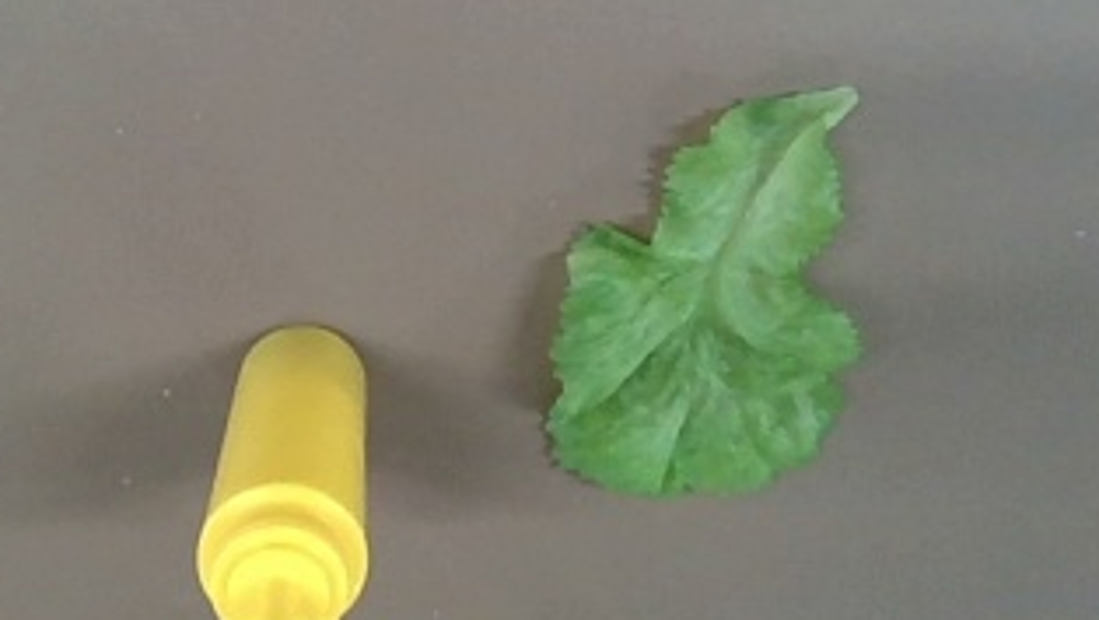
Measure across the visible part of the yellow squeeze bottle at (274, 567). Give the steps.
Real size ≈ 4.5 cm
Edges: (205, 584), (365, 546)
Size in the image = sqrt((365 - 205)^2 + (584 - 546)^2) = 164 px
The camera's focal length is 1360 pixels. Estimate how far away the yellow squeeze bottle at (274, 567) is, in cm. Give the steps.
Distance = focal length * real size / size in the image = 1360 * 4.5 / 164 = 37.3 cm
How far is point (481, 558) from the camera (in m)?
0.533
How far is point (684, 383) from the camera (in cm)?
50.3
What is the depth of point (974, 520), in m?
0.535
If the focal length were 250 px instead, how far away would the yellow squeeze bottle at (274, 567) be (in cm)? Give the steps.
Distance = focal length * real size / size in the image = 250 * 4.5 / 164 = 6.9 cm
